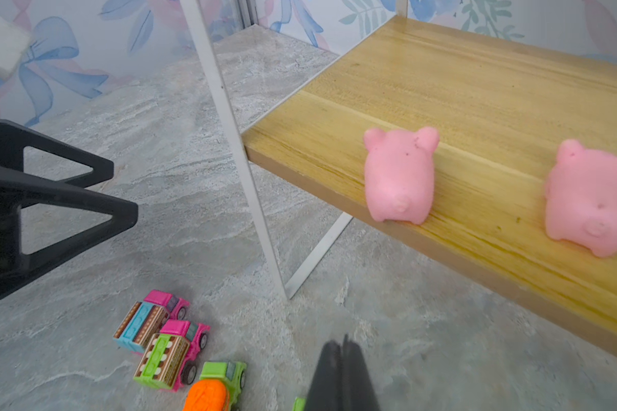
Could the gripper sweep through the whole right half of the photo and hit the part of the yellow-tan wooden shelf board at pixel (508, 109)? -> yes
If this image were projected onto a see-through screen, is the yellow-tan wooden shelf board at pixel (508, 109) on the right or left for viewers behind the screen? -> left
